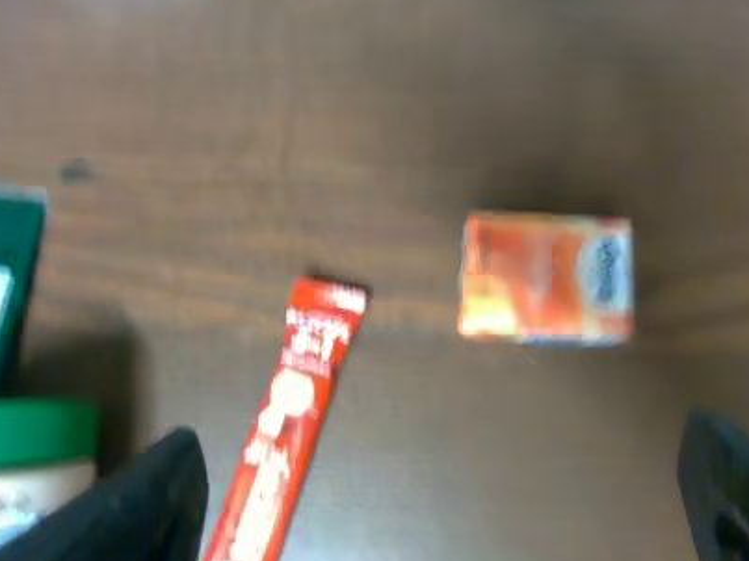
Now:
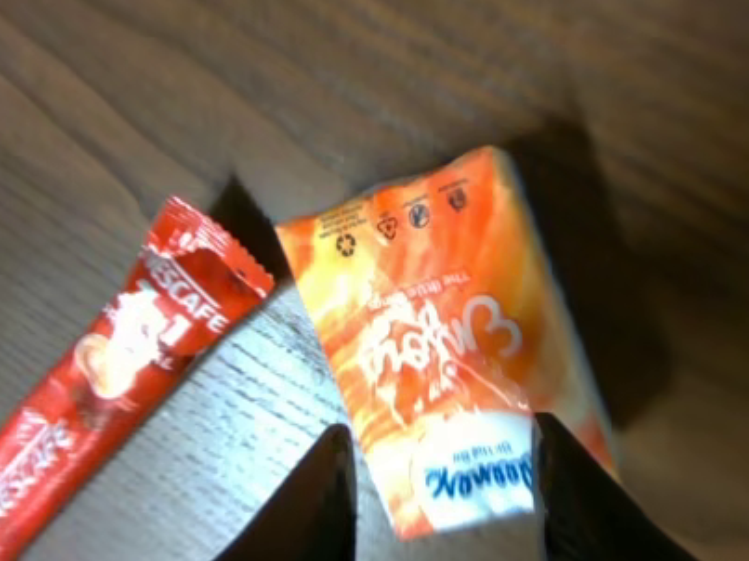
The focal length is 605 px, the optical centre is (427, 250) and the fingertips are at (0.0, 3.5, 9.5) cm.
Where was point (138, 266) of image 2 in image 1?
[289, 326]
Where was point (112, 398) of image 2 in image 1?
[303, 411]
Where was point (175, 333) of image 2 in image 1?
[326, 351]
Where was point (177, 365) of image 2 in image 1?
[332, 373]
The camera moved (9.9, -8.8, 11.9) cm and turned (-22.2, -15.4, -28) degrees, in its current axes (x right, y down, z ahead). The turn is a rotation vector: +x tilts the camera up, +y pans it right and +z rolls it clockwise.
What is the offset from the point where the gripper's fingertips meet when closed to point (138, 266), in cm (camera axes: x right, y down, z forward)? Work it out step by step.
Same point in image 1: (289, 326)
Lens distortion: small
Corrected for the turn = (289, 326) rotated by (22.2, 15.4, 28) degrees = (486, 60)
Disparity in x = 486 - 138 = 348 px
Pixels from centre = 486 - 427 = 59 px
Depth = (focal length * move right - pixels from centre * move ahead) / disparity = (605 * 9.9 - 59 * 11.9) / 348 = (5989.5 - 702.1) / 348 = 5287.4 / 348 = 15.2 cm
Right of the camera = (x - centre x) * depth / focal length = (138 - 427) * 15.2 / 605 = -7.3 cm
Down from the camera = (y - centre y) * depth / focal length = (266 - 250) * 15.2 / 605 = 0.4 cm
From the fingertips = (right, down, depth) - fingertips = (-7.3, 0.4, 15.2) - (0.0, 3.5, 9.5) = (-7.3, -3.1, 5.7) cm
Is that point where the fingertips would close? no
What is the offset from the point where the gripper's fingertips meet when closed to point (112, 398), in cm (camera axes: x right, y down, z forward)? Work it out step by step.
Same point in image 1: (303, 411)
Lens distortion: small
Corrected for the turn = (303, 411) rotated by (22.2, 15.4, 28) degrees = (461, 144)
Disparity in x = 461 - 112 = 349 px
Pixels from centre = 461 - 427 = 34 px
Depth = (focal length * move right - pixels from centre * move ahead) / disparity = (605 * 9.9 - 34 * 11.9) / 349 = (5989.5 - 404.6) / 349 = 5584.9 / 349 = 16.0 cm
Right of the camera = (x - centre x) * depth / focal length = (112 - 427) * 16.0 / 605 = -8.3 cm
Down from the camera = (y - centre y) * depth / focal length = (398 - 250) * 16.0 / 605 = 3.9 cm
From the fingertips = (right, down, depth) - fingertips = (-8.3, 3.9, 16.0) - (0.0, 3.5, 9.5) = (-8.3, 0.4, 6.5) cm
Is that point where the fingertips would close? no
